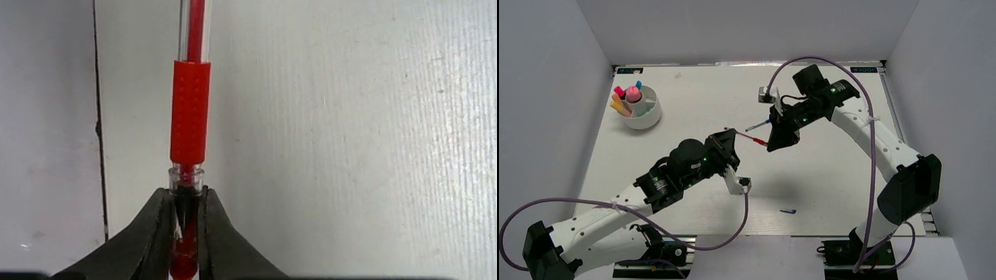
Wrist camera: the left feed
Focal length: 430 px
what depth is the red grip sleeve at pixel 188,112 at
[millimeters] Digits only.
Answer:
121
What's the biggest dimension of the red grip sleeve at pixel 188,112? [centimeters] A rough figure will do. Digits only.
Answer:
3
